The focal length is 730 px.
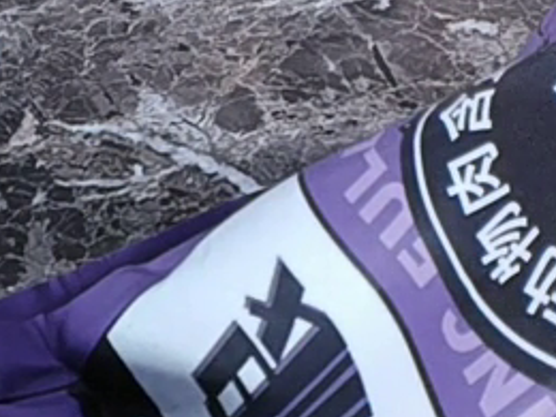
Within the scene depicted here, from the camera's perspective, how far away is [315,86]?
23.3 cm

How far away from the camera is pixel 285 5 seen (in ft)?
0.811

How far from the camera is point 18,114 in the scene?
0.875 feet

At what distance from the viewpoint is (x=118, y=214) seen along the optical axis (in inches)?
9.41

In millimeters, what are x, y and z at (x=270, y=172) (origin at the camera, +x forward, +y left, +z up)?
(228, 2, 11)

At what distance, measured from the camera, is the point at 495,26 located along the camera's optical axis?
0.222 meters

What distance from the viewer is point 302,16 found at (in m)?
0.244

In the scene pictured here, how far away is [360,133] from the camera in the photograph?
0.224 m

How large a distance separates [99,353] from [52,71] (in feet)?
0.577

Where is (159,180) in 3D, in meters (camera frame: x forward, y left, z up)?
(0.239, 0.039, 0.009)

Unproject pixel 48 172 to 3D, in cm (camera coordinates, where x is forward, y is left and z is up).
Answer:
(25.4, 8.1, 1.4)

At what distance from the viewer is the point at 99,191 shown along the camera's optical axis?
0.244 meters

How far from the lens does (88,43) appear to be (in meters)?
0.267
